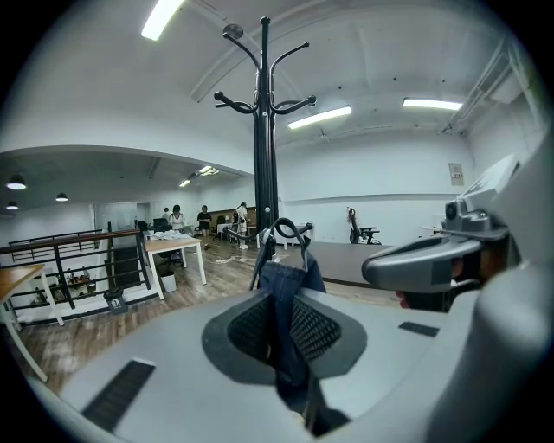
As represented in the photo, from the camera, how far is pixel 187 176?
4.287m

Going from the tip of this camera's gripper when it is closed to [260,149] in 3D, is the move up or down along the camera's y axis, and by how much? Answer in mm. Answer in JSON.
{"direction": "up", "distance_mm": 224}

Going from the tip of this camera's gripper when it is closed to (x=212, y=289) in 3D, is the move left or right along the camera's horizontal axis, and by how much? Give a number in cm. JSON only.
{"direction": "left", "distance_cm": 101.7}

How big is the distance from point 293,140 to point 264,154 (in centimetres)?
346.1

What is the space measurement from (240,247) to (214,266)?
4.753ft

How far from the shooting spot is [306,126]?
2.590 metres

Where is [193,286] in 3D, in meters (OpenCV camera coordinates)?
(-1.358, 1.061, 1.763)

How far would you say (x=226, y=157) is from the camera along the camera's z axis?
231.5cm

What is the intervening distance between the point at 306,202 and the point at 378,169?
1.937 m

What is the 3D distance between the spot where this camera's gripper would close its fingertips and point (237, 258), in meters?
3.346

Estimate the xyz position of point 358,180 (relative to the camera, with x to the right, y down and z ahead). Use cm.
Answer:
(188.3, -95.1, 268.6)

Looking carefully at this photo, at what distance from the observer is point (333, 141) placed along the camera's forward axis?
2818mm

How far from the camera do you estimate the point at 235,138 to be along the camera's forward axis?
95.24 inches

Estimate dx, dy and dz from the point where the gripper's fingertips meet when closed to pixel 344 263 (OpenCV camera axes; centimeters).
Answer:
(43.2, 22.8, 68.1)

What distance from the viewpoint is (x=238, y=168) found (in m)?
2.589

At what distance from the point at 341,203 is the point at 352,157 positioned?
1144 mm

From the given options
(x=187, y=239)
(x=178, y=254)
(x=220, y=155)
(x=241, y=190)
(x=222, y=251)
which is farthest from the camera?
(x=241, y=190)

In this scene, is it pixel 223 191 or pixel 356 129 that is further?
pixel 223 191

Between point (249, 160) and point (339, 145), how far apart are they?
2.214 metres

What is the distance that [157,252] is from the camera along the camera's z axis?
131.9 cm

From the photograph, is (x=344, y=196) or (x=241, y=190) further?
(x=241, y=190)

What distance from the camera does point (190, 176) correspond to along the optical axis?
162.94 inches

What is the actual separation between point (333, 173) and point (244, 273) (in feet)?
9.890

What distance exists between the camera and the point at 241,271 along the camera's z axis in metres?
2.450

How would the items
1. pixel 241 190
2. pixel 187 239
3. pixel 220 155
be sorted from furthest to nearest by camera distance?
pixel 241 190
pixel 220 155
pixel 187 239

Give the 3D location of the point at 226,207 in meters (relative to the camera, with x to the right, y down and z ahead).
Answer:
(-1.960, -0.533, 4.770)

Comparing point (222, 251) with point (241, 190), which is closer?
point (222, 251)
